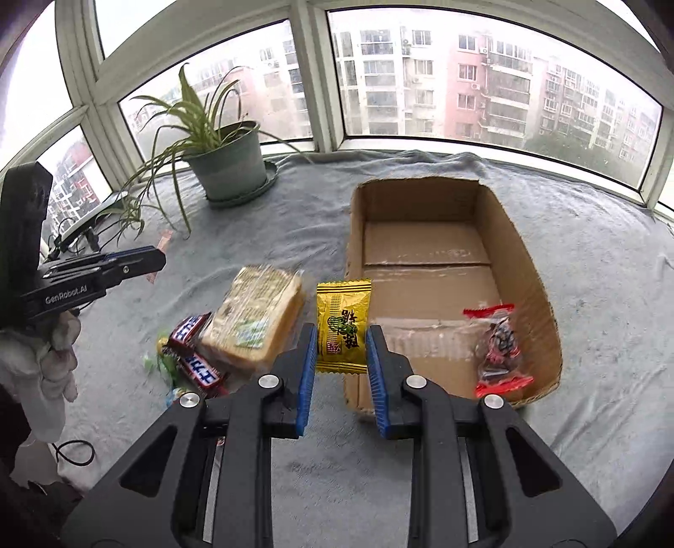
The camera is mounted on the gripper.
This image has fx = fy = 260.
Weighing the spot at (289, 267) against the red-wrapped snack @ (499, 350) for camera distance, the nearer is the red-wrapped snack @ (499, 350).
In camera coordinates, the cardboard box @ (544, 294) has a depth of 17 cm.
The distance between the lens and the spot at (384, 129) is 47 cm.
